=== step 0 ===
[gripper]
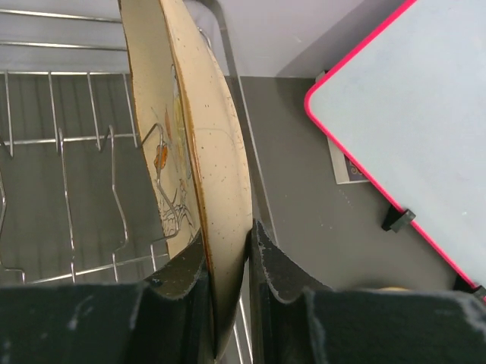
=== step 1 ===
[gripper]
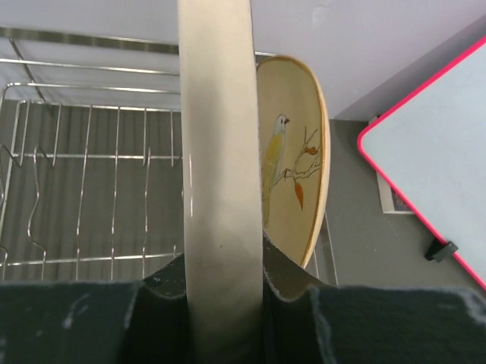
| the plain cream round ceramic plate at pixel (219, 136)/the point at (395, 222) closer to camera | plain cream round ceramic plate at pixel (219, 136) |
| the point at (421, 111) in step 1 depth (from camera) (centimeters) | 33.1 |
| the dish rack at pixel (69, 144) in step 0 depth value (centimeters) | 26.0 |
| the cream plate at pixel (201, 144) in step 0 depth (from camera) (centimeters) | 9.7 |
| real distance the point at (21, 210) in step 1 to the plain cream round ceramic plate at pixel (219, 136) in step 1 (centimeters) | 32.5 |
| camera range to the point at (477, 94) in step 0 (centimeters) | 25.4 |
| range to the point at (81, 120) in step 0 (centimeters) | 26.9 |
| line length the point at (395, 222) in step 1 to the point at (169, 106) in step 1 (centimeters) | 33.9 |
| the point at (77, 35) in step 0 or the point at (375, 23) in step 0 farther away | point at (375, 23) in step 0 |
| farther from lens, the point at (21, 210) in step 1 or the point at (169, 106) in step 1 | point at (169, 106) in step 1 |
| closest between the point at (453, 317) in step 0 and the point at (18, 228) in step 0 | point at (453, 317) in step 0 |
